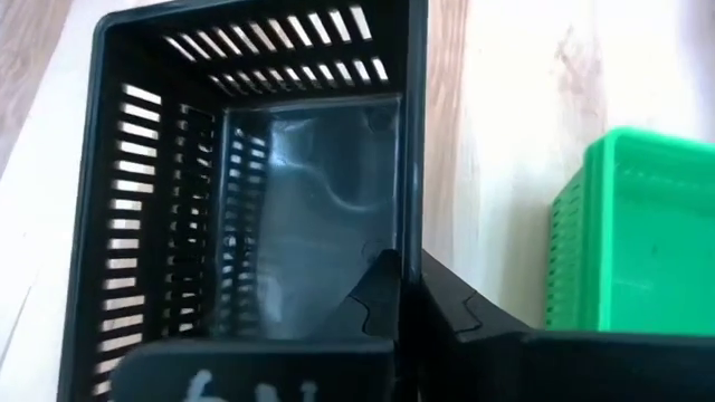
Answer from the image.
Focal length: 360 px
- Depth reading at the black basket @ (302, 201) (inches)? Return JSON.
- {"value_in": 6.4}
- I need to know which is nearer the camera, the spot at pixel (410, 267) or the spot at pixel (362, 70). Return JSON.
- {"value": "spot at pixel (410, 267)"}
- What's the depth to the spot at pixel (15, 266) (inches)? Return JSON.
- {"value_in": 8.8}
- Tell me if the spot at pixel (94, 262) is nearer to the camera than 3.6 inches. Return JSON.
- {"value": false}
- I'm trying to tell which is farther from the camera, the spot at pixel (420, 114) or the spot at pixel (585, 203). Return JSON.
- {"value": "spot at pixel (585, 203)"}
